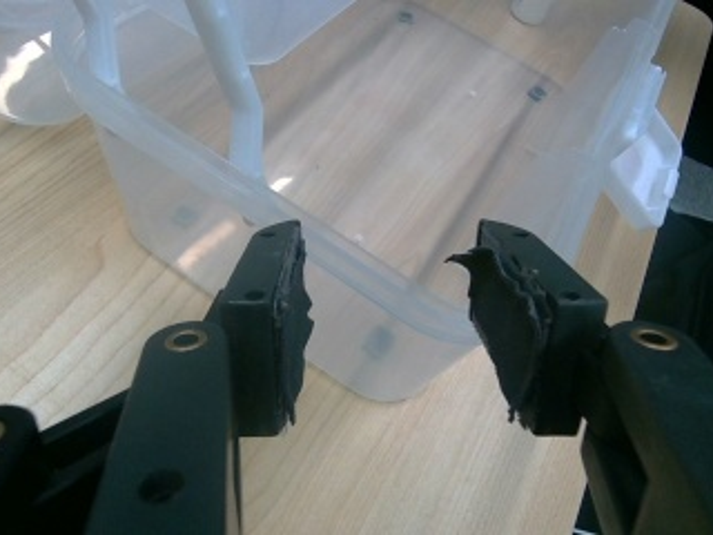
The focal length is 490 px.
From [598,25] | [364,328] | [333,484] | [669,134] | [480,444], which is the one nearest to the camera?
[364,328]

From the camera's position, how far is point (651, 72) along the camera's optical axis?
22.6cm

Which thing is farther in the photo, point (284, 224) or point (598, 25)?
point (598, 25)

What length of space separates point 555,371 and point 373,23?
35.5cm

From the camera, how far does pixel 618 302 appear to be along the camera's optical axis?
0.939ft

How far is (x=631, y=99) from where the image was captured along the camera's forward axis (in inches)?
8.50

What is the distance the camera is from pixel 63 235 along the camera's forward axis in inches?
9.13

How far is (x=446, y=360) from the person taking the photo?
18.2 cm

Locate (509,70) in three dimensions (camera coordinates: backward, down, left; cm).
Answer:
(-37.9, -15.5, -12.0)

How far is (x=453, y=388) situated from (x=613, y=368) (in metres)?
0.170

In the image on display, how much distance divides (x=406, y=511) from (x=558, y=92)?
0.327 metres

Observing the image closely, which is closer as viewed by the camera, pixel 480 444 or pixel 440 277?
pixel 480 444

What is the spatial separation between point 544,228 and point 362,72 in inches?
8.02

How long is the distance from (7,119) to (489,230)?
0.874ft

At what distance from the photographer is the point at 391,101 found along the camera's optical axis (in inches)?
12.99

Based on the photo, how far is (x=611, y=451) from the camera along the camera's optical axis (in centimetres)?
7.2

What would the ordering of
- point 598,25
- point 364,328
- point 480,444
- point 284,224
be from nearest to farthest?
point 284,224
point 364,328
point 480,444
point 598,25

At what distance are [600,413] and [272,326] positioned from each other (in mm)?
54

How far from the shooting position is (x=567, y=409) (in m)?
0.084

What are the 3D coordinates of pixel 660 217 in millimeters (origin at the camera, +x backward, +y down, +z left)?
(-228, -24, -144)

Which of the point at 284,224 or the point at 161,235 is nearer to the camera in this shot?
the point at 284,224

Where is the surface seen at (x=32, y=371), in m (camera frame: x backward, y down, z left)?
(-0.199, 0.043, 0.135)

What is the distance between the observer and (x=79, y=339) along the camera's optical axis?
20.9 centimetres
